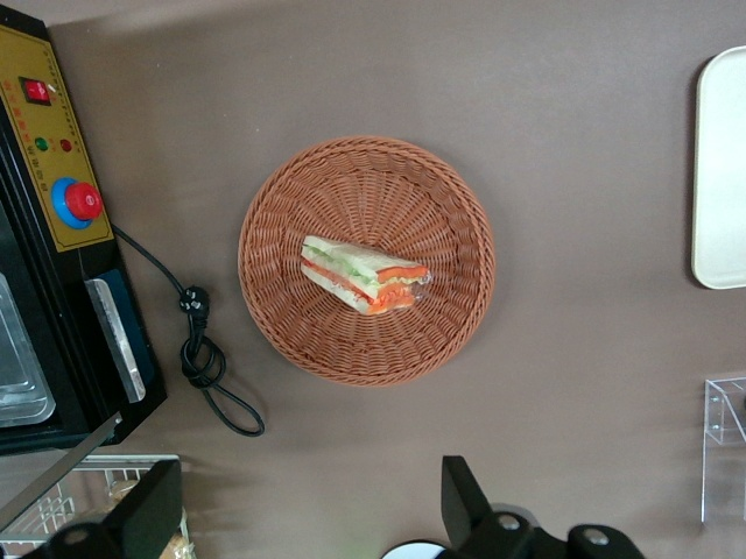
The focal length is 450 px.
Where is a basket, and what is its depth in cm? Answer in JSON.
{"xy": [379, 192], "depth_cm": 52.9}
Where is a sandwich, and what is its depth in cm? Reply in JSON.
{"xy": [377, 282], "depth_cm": 47.2}
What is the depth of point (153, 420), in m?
0.649
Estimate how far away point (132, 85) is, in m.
0.541
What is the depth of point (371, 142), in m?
0.494
